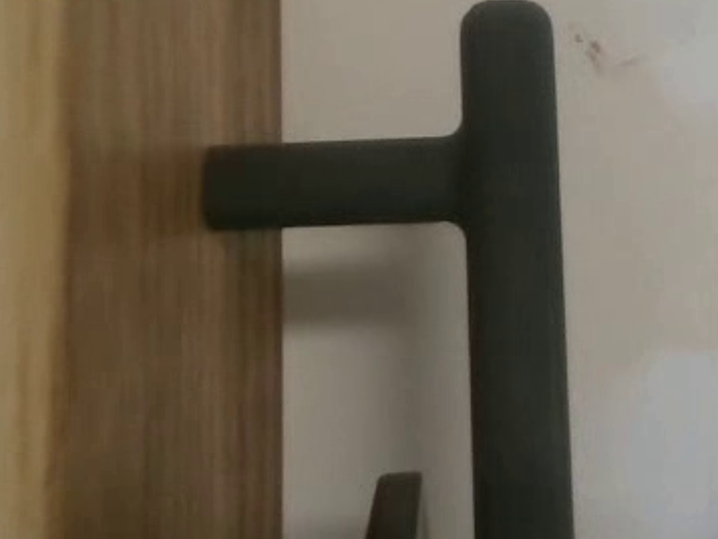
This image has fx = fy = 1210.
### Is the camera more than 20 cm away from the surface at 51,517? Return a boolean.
False

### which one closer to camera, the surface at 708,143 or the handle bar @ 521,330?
The handle bar @ 521,330.

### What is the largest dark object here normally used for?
Pulling something open or shut

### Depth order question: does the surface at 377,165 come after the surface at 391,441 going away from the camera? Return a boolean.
False

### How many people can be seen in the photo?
There are no people in the photo.

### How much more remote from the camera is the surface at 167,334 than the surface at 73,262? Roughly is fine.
3 cm.

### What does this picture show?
It is a close-up of a black bar handle attached to a brown wooden surface, with a pale surface behind it and a small dark object at the bottom edge.

